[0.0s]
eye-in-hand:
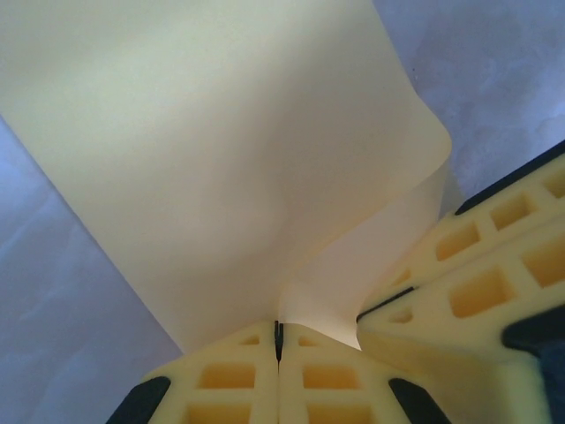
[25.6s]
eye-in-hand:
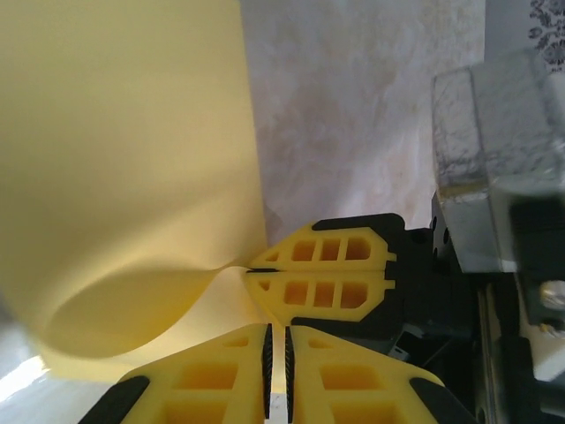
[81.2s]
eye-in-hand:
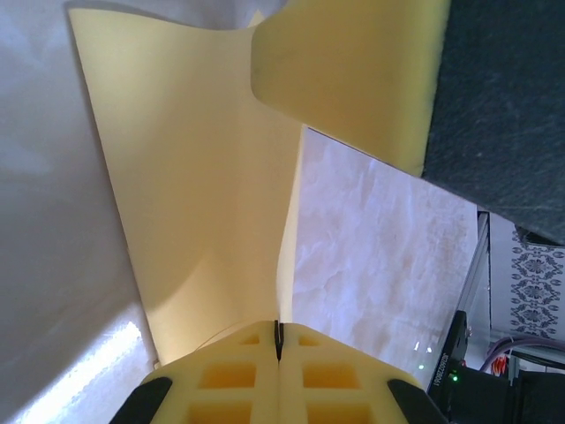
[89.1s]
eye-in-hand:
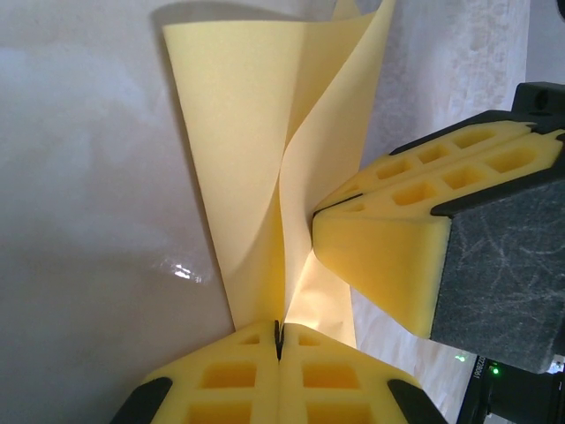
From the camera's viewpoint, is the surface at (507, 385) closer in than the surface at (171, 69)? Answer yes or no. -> no
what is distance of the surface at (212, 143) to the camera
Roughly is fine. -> about 7 centimetres
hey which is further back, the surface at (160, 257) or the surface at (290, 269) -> the surface at (290, 269)
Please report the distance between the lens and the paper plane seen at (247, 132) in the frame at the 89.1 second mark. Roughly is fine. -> about 8 centimetres
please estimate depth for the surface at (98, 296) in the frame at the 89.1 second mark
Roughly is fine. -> about 6 centimetres
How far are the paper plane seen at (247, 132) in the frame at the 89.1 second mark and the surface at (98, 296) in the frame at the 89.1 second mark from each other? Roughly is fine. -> about 5 centimetres
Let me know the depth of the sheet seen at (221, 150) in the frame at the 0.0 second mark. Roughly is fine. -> about 9 centimetres
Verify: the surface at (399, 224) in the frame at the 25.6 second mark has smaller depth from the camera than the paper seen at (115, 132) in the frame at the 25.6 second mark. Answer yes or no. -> no
